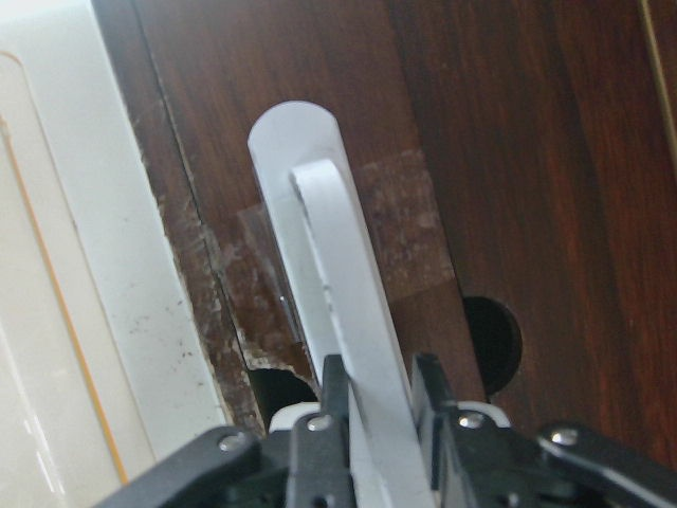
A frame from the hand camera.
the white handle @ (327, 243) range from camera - 0.136 m
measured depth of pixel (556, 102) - 0.187 m
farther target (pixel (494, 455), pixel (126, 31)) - pixel (126, 31)
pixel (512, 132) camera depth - 0.185 m
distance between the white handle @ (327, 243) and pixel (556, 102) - 0.113 m
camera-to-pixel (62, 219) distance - 0.166 m
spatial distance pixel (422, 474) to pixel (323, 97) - 0.121 m
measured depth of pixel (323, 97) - 0.165 m
